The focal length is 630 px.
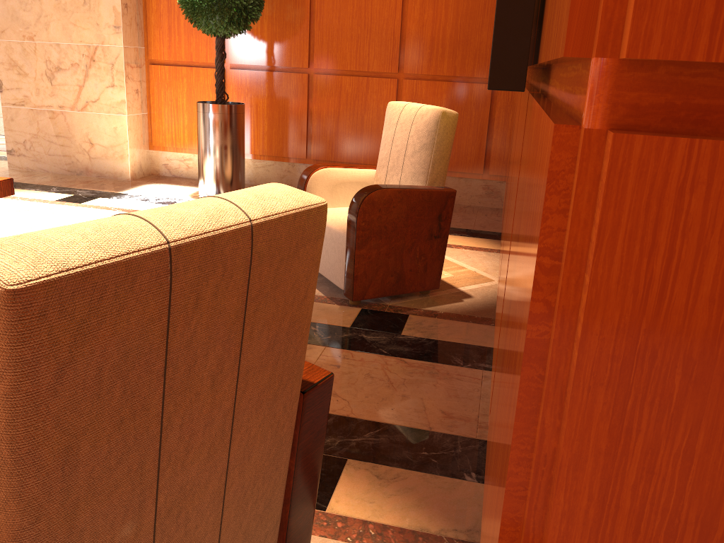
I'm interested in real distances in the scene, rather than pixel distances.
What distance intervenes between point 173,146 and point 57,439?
18.5 feet

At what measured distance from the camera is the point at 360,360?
255 centimetres

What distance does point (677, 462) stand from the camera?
1.60 feet

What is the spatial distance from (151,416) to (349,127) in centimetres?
492

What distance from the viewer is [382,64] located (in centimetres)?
535

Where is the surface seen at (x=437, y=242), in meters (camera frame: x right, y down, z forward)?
(0.38, -0.02, 3.20)

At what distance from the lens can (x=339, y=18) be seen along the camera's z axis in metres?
5.34

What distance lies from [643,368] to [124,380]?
1.87ft

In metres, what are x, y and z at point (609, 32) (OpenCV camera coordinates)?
(0.17, -0.15, 0.44)

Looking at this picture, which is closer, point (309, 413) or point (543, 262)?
point (543, 262)

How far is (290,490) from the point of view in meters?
1.23

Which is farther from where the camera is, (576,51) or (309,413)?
(309,413)

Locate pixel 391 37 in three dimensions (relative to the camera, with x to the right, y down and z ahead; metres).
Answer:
(0.25, -1.76, 5.28)

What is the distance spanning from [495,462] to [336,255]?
233 cm

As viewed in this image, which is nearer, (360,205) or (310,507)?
(310,507)

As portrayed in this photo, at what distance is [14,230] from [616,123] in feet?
14.3

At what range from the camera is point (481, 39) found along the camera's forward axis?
202 inches

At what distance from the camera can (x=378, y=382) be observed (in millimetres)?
2376

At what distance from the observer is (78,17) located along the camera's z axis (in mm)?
5522

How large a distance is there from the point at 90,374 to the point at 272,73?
5.20 metres

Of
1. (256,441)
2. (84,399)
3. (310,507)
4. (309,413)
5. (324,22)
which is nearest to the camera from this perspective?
(84,399)

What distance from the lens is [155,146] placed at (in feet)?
19.9

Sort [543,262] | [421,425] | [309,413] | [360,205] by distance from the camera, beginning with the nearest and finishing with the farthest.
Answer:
[543,262], [309,413], [421,425], [360,205]
